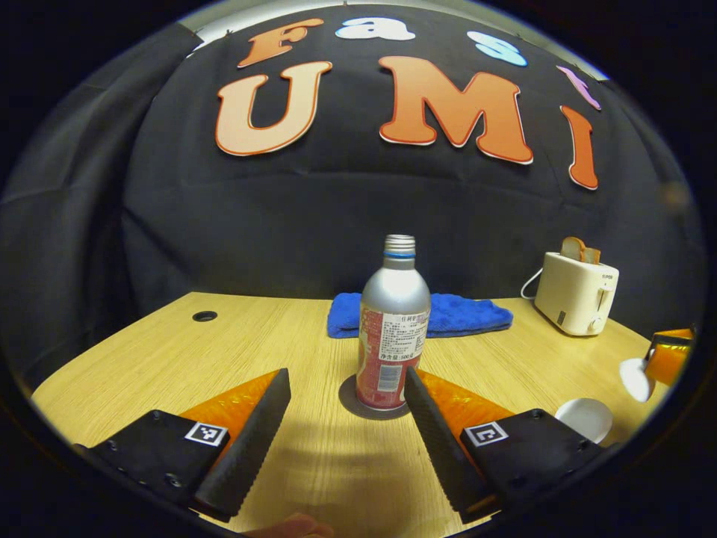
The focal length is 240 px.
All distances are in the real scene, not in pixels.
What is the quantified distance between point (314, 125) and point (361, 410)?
0.472 metres

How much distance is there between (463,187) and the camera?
1.257 feet

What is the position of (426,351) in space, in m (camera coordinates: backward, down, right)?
(-0.275, 0.117, 0.087)

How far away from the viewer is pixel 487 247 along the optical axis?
1.407 feet

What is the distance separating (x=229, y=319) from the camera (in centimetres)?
34.9

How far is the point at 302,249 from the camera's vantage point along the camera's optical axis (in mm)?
427

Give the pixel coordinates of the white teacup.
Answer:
(584, 418)

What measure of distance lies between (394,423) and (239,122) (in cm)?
58.3

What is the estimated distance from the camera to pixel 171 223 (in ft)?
1.313

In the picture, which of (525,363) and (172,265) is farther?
(172,265)

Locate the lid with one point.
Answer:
(634, 379)

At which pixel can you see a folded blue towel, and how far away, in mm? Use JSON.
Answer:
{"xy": [455, 314], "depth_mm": 336}

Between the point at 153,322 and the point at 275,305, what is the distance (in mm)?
243

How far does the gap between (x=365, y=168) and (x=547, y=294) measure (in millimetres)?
445

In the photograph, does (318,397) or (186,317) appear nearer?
(318,397)

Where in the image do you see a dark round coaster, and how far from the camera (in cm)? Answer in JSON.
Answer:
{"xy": [349, 399], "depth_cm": 19.5}

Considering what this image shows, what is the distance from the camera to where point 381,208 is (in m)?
0.397

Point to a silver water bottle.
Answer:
[392, 329]

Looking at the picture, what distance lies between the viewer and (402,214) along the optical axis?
399 millimetres

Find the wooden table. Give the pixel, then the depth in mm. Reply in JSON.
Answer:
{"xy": [165, 358], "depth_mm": 212}

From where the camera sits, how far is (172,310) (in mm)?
356

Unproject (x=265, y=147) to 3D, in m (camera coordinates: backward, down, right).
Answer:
(-0.362, -0.255, -0.166)

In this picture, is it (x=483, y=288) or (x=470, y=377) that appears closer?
(x=470, y=377)
